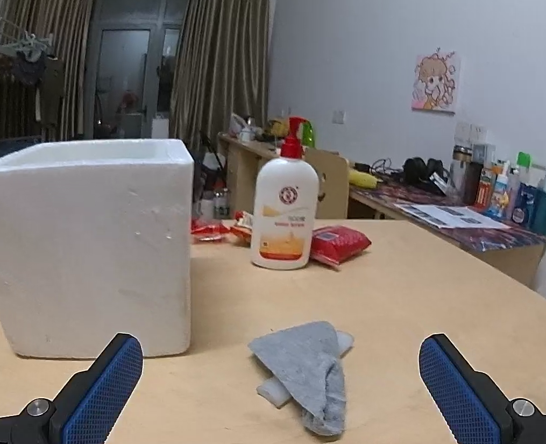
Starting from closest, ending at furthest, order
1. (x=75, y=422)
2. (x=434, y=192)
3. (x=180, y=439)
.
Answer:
(x=75, y=422) < (x=180, y=439) < (x=434, y=192)

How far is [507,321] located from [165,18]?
13.373ft

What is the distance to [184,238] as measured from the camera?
226mm

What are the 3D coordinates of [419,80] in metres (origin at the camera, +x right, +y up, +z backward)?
(0.733, 0.723, -1.454)

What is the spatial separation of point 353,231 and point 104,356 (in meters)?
0.461

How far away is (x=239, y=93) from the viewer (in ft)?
11.685

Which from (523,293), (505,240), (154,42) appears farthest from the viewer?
(154,42)

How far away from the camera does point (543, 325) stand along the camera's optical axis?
330 mm

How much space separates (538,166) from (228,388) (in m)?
1.232

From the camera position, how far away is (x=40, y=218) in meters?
0.184

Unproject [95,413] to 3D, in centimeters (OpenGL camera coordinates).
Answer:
(-4.9, -5.1, -6.9)

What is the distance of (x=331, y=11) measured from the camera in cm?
222.0

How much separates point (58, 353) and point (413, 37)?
1883 mm

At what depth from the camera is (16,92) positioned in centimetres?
264.8

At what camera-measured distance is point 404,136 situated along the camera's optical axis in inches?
62.97

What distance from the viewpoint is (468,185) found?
1.097 metres

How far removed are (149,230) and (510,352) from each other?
38.0 cm

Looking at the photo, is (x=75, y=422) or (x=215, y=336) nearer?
(x=75, y=422)

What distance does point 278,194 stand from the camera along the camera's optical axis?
1.329 feet

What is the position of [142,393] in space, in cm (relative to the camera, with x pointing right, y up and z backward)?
(-9.8, -12.5, -20.8)

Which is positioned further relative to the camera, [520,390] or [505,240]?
[505,240]

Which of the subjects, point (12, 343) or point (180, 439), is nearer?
point (180, 439)

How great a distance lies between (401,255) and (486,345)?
0.848 feet
